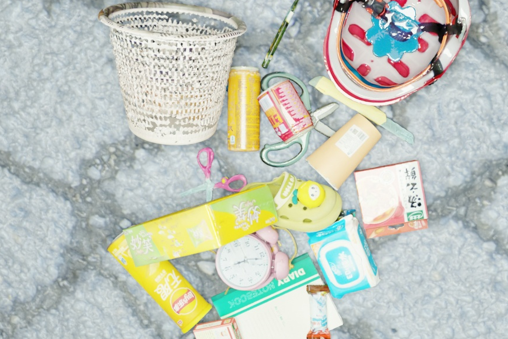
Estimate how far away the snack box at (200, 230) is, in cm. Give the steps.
Opposite edges: (129, 251), (275, 205)
Physical size parallel to the image plane ≈ 25.5 cm
Size in the image = √((275 − 129)² + (251 − 205)²) = 153 px
Focal length ≈ 540 px
Distance = focal length × physical size / size in the image = 540 × 25.5 / 153 = 90.0 cm
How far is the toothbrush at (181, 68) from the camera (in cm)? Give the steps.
Opposite edges: (139, 60), (232, 59)
Physical size parallel to the image plane ≈ 16.7 cm
Size in the image = √((232 − 139)² + (60 − 59)²) = 93 px
Distance = focal length × physical size / size in the image = 540 × 16.7 / 93 = 97.0 cm
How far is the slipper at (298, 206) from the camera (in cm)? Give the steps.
Opposite edges: (242, 188), (337, 219)
Physical size parallel to the image plane ≈ 17.2 cm
Size in the image = √((337 − 242)² + (219 − 188)²) = 100 px
Distance = focal length × physical size / size in the image = 540 × 17.2 / 100 = 92.9 cm
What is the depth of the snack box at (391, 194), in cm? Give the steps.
Opposite edges: (387, 165), (399, 233)
Physical size parallel to the image plane ≈ 12.1 cm
Size in the image = √((399 − 387)² + (233 − 165)²) = 69 px
Distance = focal length × physical size / size in the image = 540 × 12.1 / 69 = 94.7 cm
